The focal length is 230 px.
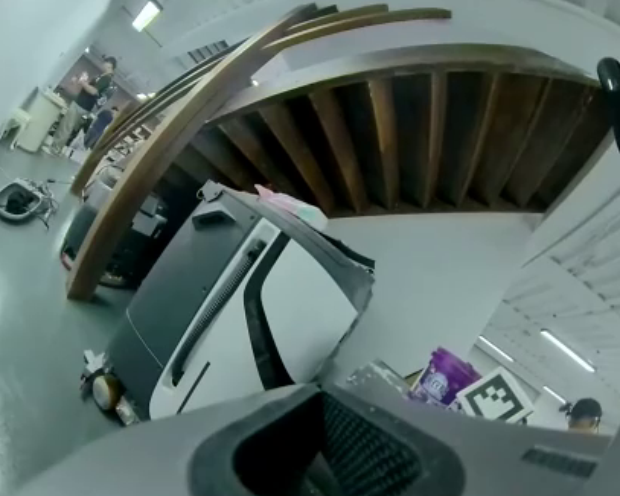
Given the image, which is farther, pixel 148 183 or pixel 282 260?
pixel 148 183

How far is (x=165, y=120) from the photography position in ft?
3.52

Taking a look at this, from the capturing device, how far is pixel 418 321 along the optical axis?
61.33 inches

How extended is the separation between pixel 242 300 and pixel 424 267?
5.003 feet

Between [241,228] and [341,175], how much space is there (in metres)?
1.08

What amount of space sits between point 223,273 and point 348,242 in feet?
4.80

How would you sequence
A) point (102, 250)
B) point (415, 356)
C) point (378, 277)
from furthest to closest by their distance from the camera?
point (378, 277) > point (415, 356) > point (102, 250)

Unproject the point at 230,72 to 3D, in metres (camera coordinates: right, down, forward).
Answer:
(-0.443, -0.996, 1.110)

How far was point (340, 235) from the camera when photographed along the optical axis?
2021 mm

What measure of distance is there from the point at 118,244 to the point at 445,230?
227.4 cm

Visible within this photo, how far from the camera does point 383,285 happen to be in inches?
68.33

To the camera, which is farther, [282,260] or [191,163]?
[191,163]

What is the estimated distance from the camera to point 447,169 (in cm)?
143.5

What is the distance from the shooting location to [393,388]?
20.14 inches

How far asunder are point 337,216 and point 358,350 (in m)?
1.17

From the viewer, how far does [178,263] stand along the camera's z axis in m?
0.68

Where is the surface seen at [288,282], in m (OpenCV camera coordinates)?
(-0.057, 0.091, 0.607)

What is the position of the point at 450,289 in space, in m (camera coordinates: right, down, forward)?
(1.070, 0.304, 1.563)

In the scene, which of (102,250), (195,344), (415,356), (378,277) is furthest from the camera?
(378,277)

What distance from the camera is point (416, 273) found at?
5.519 feet

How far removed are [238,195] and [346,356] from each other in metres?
1.45

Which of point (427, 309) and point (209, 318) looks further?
point (427, 309)

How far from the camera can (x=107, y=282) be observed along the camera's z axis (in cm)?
132.2
